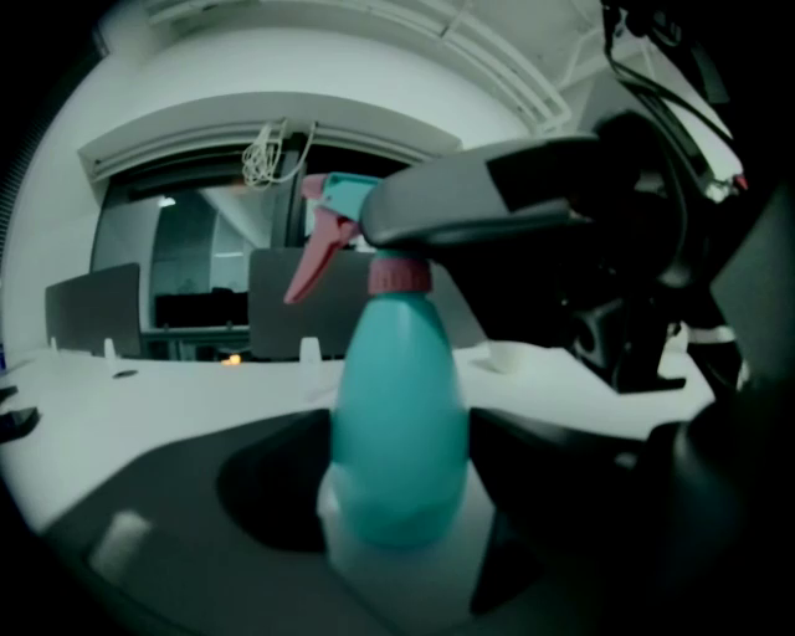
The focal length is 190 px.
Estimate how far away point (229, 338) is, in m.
0.984
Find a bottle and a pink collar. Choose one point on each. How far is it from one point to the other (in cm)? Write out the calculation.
Bottle: pixel (398, 422), depth ≈ 4.9 cm
Pink collar: pixel (400, 276), depth ≈ 7.9 cm
Offset across the image ≈ 4.8 cm
Depth offset = 7.9 - 4.9 = 3.0 cm
Straight-line distance = √(offset across the image² + depth offset²) = √(4.8² + 3.0²) = 5.7 cm
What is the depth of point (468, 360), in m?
0.416
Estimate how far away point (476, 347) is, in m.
0.547
